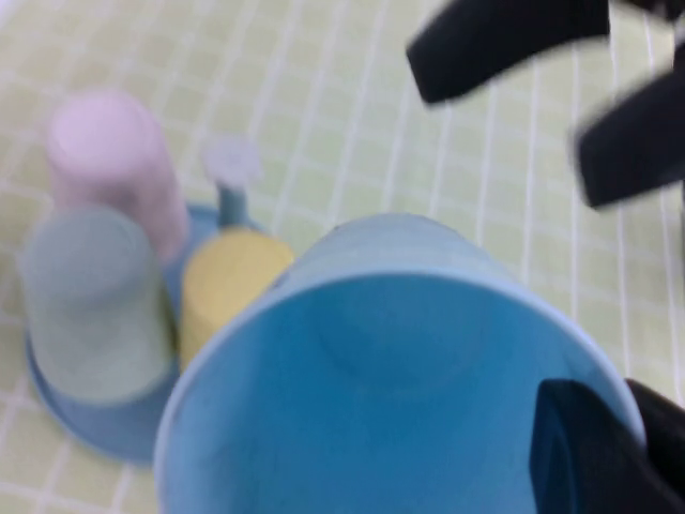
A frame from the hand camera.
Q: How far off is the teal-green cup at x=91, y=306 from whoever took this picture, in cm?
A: 31.0 cm.
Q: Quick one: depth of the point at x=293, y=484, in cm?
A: 14.4 cm.
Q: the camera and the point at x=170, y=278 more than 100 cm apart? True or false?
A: False.
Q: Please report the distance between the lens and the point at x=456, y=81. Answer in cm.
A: 19.7 cm.
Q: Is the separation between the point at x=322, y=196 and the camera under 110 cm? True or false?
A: True.
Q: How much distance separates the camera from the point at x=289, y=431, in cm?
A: 15.6 cm.
